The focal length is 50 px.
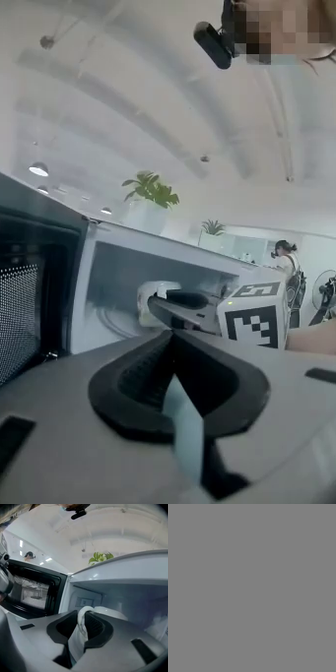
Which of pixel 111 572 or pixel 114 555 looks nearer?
pixel 111 572

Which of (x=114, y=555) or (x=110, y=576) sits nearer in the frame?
(x=110, y=576)

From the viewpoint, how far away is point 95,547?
2482mm

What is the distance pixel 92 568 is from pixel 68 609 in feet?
0.638

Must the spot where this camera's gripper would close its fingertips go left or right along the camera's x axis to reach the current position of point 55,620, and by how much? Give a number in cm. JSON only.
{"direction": "left", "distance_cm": 2.7}

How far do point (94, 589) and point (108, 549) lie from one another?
3.383 metres

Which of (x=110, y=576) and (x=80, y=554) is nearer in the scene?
(x=110, y=576)

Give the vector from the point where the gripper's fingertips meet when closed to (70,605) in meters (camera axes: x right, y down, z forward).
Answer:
(-0.052, 0.028, 0.106)

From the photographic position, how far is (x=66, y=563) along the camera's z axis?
291.8 centimetres

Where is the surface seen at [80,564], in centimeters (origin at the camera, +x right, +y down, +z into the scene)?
(-28.2, -201.4, 391.9)

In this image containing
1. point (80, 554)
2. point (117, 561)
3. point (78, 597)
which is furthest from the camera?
point (80, 554)

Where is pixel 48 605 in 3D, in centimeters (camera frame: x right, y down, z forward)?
(-15.1, 7.4, 17.5)

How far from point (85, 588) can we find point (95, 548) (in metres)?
3.425

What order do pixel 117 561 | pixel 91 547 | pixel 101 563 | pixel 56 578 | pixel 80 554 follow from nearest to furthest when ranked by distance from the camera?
pixel 117 561 < pixel 101 563 < pixel 56 578 < pixel 91 547 < pixel 80 554

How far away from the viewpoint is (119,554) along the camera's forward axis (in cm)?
241.6

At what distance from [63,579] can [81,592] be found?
0.348 ft

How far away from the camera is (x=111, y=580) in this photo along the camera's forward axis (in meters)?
0.064

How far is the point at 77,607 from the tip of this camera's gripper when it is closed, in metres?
0.157

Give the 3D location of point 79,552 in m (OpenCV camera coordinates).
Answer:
(-0.307, -2.564, 3.157)

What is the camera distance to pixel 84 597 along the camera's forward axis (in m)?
0.271

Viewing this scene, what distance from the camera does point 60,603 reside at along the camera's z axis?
7.42 inches

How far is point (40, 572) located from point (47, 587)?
0.067 m

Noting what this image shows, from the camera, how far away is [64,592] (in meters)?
0.193

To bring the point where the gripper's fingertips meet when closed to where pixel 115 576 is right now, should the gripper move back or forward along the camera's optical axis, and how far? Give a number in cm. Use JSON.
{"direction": "back", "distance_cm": 4.8}

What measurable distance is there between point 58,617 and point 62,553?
3339 millimetres

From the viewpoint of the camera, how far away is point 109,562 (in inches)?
2.67

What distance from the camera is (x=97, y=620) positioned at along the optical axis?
0.067 m
